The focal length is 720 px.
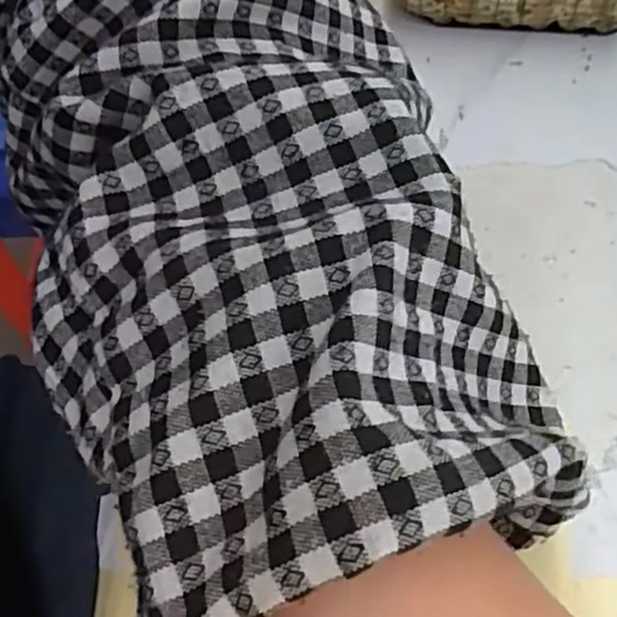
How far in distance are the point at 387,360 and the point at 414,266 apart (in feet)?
0.07

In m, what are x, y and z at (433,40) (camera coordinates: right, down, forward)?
(0.046, -0.099, 0.265)

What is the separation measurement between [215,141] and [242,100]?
10 mm

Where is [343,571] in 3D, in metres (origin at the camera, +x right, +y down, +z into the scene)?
(0.005, 0.039, 0.105)

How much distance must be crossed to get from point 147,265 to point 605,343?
0.460 feet

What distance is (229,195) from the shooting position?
156mm

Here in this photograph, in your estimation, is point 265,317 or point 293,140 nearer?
point 265,317

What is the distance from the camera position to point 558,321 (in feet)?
0.71

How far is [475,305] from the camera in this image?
147 millimetres

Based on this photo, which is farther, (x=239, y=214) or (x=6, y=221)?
(x=6, y=221)

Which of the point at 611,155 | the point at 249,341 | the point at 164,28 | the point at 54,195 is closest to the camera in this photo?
the point at 249,341

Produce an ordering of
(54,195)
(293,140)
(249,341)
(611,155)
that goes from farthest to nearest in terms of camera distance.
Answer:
(611,155) > (54,195) > (293,140) > (249,341)

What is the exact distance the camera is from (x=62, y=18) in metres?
0.19

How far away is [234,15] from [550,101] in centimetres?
12.2

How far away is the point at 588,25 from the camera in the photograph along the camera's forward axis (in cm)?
25.0

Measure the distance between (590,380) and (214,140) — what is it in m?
0.13

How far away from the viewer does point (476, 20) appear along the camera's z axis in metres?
0.26

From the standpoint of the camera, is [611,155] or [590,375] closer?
[590,375]

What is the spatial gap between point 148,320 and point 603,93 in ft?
0.62

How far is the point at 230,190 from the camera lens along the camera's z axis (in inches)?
6.15

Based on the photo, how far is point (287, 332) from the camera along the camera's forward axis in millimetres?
128

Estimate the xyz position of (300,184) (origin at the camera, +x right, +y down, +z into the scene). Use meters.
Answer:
(-0.001, -0.026, 0.151)

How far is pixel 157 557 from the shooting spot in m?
0.12
